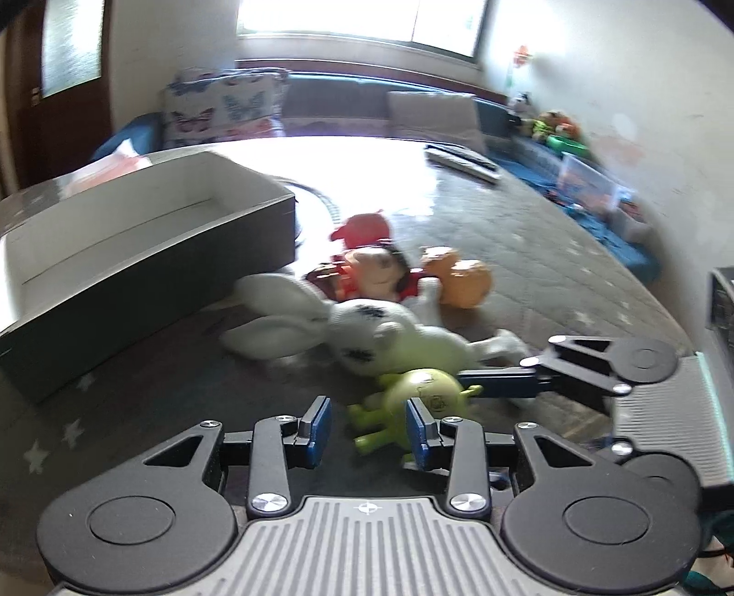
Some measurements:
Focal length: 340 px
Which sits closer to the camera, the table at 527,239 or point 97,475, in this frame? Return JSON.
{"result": "point 97,475"}

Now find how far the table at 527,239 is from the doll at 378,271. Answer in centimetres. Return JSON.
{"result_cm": 31.4}

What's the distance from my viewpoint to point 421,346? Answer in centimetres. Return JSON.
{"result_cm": 21.1}

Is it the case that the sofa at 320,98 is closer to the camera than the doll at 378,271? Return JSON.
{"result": false}

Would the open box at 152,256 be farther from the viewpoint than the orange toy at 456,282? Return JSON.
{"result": false}

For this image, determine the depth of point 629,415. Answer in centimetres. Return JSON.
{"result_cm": 12.1}

